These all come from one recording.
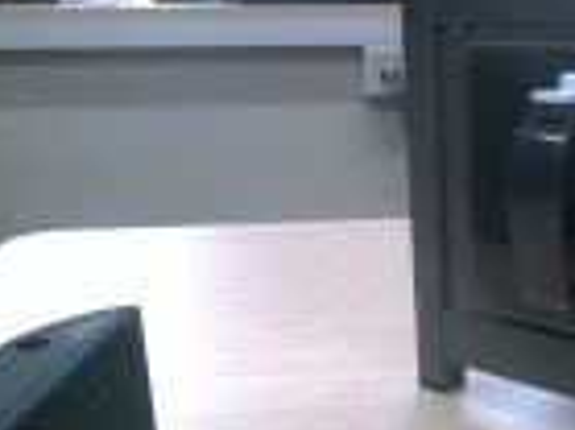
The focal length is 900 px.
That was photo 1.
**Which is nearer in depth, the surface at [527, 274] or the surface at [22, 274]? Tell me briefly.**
The closer one is the surface at [527, 274].

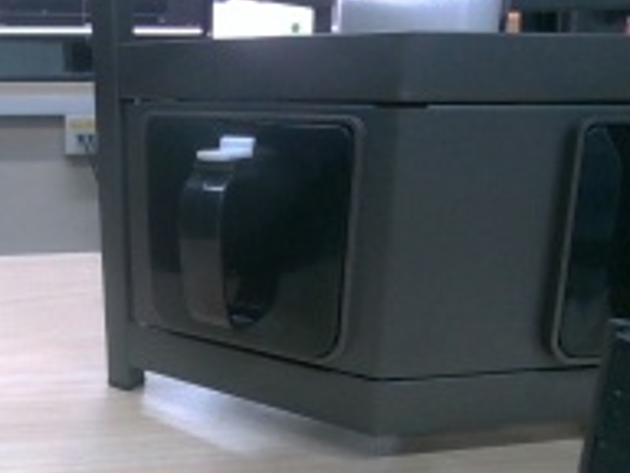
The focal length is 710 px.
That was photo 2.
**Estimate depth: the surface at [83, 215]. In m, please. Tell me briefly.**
Maybe 1.55m.

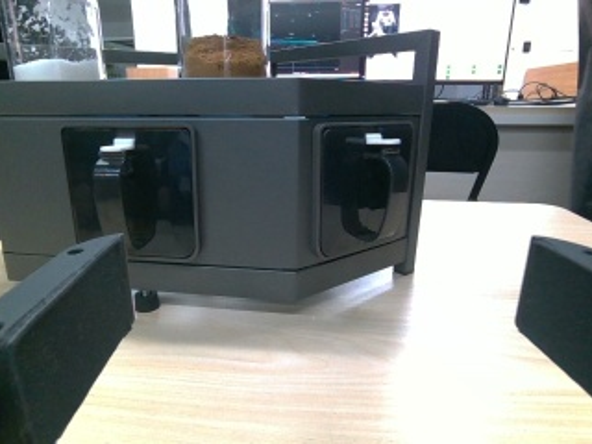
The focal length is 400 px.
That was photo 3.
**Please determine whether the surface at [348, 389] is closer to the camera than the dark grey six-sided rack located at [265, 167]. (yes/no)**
Yes.

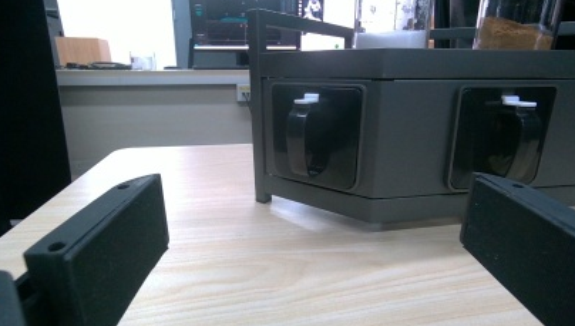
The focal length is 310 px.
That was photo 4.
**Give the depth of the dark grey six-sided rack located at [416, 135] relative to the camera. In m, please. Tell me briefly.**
I'd estimate 0.22m.

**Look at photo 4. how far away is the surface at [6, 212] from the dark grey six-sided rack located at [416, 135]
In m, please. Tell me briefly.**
Looks like 1.34m.

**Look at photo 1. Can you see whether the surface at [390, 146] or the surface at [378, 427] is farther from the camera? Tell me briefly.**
The surface at [390, 146].

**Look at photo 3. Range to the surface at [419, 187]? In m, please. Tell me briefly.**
Looks like 0.23m.

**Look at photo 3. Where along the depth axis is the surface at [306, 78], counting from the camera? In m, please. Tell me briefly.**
The surface at [306, 78] sits about 0.17m away.

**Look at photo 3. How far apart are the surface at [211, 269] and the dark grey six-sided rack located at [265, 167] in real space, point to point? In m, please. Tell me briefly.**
My estimate is 0.06m.

